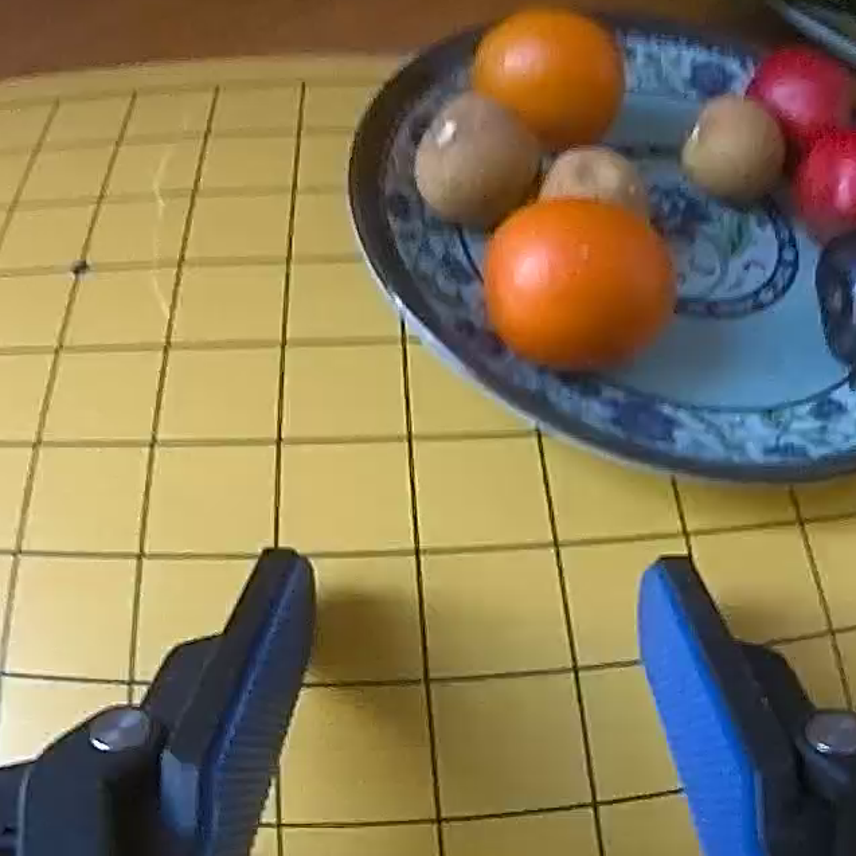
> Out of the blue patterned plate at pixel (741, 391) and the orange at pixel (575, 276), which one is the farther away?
The blue patterned plate.
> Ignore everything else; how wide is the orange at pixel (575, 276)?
3.3 centimeters.
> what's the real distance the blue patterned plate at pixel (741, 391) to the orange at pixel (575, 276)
4.5 centimeters.
